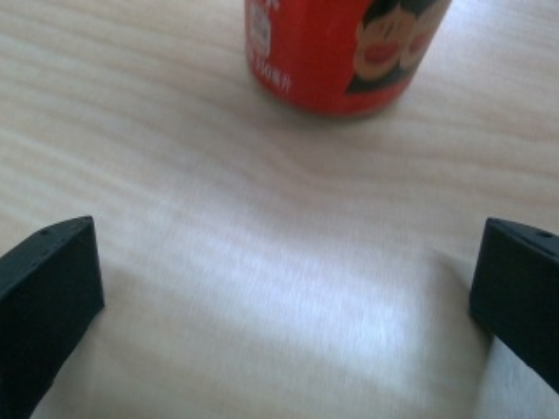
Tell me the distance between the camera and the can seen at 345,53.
9.9 centimetres.
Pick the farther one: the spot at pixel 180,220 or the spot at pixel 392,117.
The spot at pixel 392,117.
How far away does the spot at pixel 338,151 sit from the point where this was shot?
11.9 centimetres.
